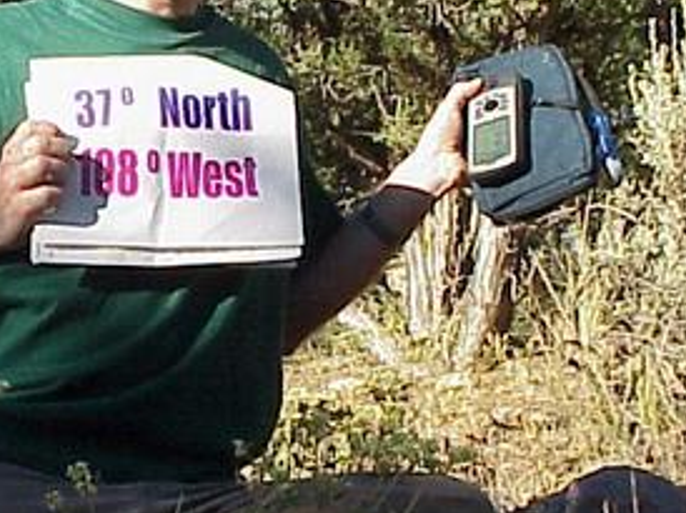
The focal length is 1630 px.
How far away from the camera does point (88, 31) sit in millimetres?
2238

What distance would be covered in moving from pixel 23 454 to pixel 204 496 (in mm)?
241

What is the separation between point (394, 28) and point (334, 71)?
49 centimetres

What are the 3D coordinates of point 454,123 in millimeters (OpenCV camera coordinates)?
(159, -191, 2381)

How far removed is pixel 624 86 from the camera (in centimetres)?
785

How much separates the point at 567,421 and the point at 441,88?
419 centimetres

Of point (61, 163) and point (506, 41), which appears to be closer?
point (61, 163)

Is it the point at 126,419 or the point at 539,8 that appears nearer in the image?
the point at 126,419

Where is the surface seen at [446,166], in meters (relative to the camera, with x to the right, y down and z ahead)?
(0.15, -0.13, 2.39)

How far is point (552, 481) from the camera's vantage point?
3.68 metres

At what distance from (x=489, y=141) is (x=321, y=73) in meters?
5.93

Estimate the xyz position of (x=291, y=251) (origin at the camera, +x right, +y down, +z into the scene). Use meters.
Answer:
(-0.07, -0.01, 2.25)

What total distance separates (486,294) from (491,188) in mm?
4379

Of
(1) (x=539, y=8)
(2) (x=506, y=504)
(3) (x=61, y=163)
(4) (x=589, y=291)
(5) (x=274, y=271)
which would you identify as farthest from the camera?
(1) (x=539, y=8)

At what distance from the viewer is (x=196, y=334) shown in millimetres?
2202

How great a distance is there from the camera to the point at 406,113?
26.7ft

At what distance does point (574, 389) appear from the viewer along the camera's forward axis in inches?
163

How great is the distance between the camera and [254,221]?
7.32 feet

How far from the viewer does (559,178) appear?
7.36 ft

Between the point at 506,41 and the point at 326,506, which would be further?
the point at 506,41

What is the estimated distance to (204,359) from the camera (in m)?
2.19

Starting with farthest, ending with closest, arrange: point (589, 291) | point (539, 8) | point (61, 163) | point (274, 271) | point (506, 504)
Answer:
1. point (539, 8)
2. point (589, 291)
3. point (506, 504)
4. point (274, 271)
5. point (61, 163)

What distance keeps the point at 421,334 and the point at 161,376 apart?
4.56 metres
